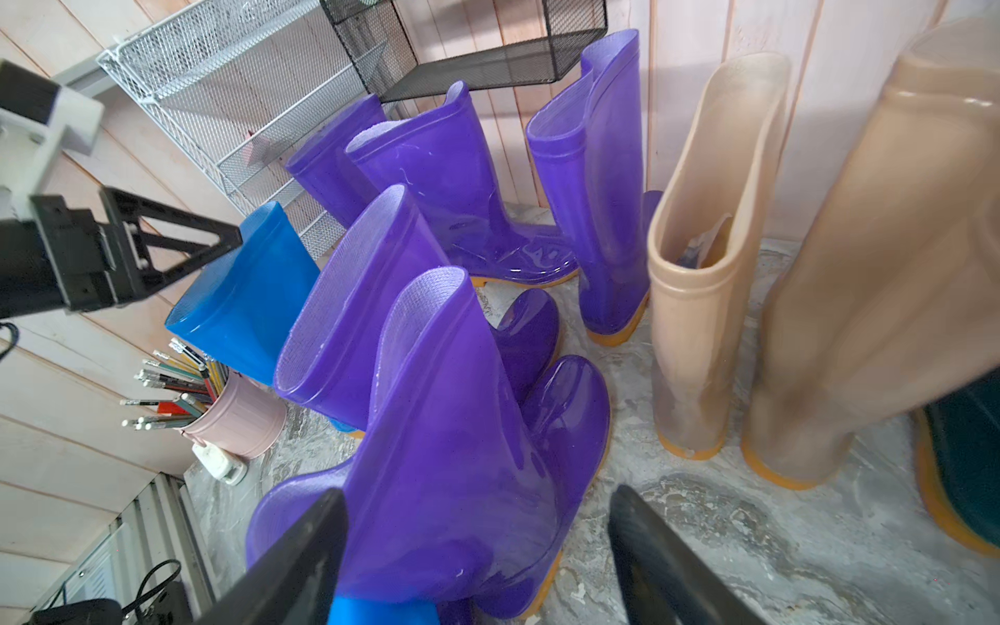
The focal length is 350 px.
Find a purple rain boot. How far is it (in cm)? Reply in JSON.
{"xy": [585, 131], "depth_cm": 24.4}
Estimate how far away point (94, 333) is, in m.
0.474
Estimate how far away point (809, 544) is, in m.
0.272
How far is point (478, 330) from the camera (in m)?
0.206
